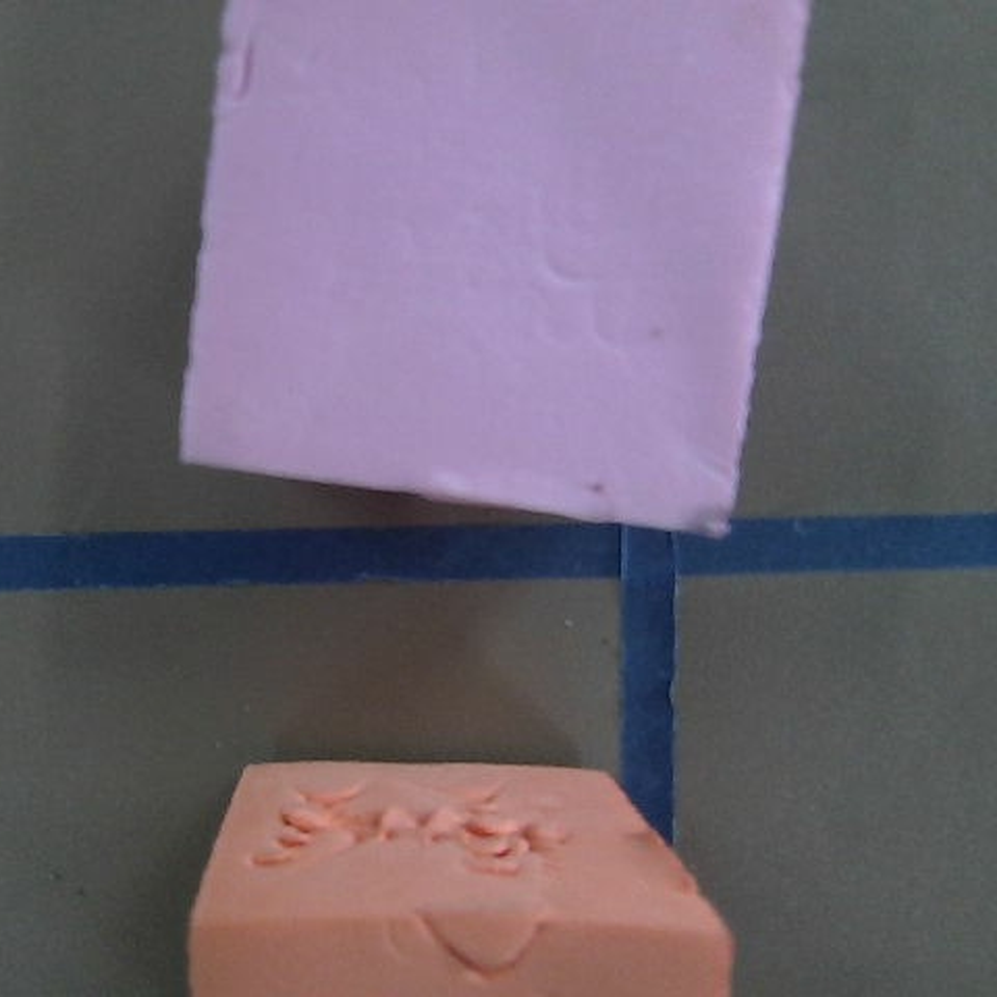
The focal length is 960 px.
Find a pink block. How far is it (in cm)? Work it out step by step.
Pixel: (493, 212)
Opposite edges: (206, 205), (770, 268)
Apparent size = sqrt((770 - 206)^2 + (268 - 205)^2) = 568 px
Real size ≈ 6.2 cm
Depth = focal length * real size / apparent size = 960 * 6.2 / 568 = 10.5 cm
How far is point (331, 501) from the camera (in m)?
0.165
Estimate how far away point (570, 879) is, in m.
0.120
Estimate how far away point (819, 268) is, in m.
0.164
